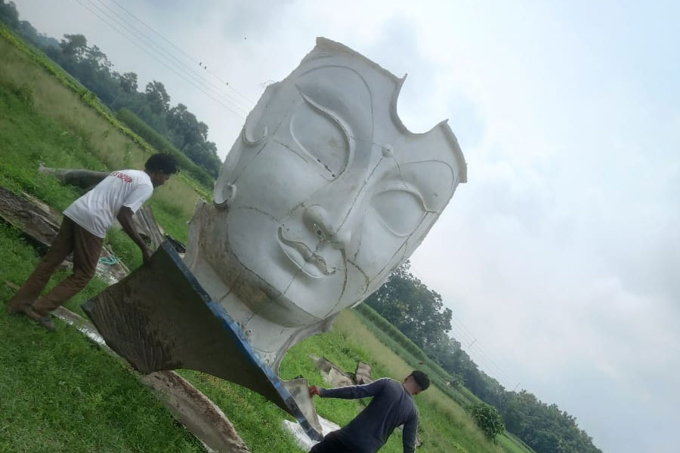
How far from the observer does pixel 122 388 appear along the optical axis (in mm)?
3750

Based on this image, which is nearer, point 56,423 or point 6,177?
point 56,423

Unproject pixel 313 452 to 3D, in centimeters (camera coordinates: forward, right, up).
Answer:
(374, -19, -164)

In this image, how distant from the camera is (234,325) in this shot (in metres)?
3.33

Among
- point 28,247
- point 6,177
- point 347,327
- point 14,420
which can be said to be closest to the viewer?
point 14,420

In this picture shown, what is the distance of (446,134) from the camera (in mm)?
4363

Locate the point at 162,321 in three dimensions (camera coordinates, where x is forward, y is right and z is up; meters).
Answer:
(3.65, -1.26, -0.67)

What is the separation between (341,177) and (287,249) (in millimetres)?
704

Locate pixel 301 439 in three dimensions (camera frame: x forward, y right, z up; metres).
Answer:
(6.19, -0.47, -2.56)

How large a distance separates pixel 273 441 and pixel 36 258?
3.04m

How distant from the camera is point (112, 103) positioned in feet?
189

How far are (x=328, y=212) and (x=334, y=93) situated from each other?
3.26 ft

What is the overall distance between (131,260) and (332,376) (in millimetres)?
4974

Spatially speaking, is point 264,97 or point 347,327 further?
point 347,327

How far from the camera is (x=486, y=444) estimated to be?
2017 centimetres

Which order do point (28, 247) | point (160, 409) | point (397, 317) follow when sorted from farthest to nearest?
1. point (397, 317)
2. point (28, 247)
3. point (160, 409)

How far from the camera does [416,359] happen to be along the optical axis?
37.2m

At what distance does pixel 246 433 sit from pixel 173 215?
8986 mm

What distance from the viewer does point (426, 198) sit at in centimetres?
439

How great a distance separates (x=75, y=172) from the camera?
832 centimetres

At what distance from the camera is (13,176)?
655cm

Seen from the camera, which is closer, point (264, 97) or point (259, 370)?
point (259, 370)

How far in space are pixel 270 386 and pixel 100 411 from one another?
1.12 metres
